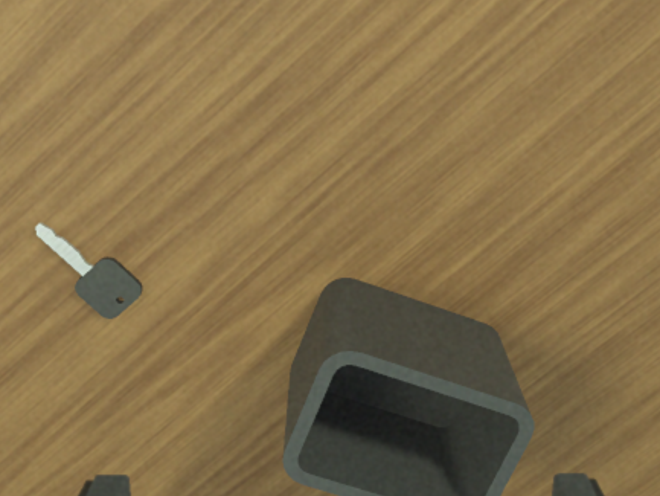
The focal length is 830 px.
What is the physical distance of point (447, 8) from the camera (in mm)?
379

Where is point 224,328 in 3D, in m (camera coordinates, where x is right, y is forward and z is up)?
(-0.055, 0.442, -0.042)

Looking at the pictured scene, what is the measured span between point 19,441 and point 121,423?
5.7 cm

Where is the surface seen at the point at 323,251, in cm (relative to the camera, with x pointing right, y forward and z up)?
(-0.3, 42.5, -0.1)

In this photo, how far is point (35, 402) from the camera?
1.502 feet

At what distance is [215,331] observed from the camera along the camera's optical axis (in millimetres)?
442

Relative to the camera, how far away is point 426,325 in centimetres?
41.0

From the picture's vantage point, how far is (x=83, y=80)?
0.392 meters

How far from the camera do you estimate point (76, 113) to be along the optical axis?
0.398m

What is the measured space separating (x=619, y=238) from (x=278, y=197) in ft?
0.577

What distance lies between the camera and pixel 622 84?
39.2 cm

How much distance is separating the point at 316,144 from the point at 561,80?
122 mm

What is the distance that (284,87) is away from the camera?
39.3 centimetres

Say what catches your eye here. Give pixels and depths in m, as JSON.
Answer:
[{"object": "bin", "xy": [398, 420], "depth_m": 0.453}, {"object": "key", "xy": [96, 278], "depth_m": 0.427}]
